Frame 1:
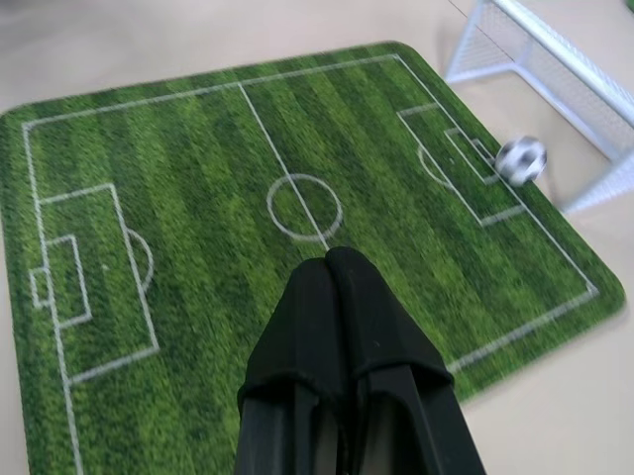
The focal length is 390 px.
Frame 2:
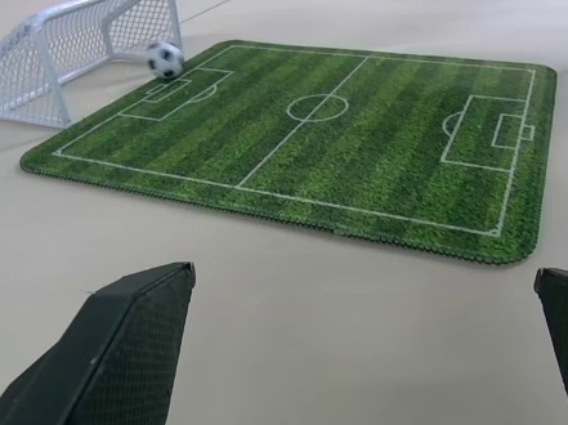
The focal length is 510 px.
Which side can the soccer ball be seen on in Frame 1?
Right.
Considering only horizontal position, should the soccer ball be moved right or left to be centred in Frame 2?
Right.
